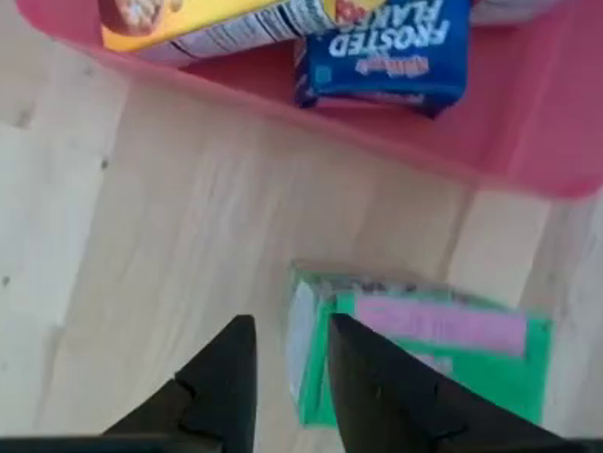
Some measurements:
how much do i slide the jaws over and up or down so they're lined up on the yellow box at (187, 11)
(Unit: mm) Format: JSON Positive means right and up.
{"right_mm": -33, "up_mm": 76}
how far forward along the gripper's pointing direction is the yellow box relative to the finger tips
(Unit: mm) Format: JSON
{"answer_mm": 125}
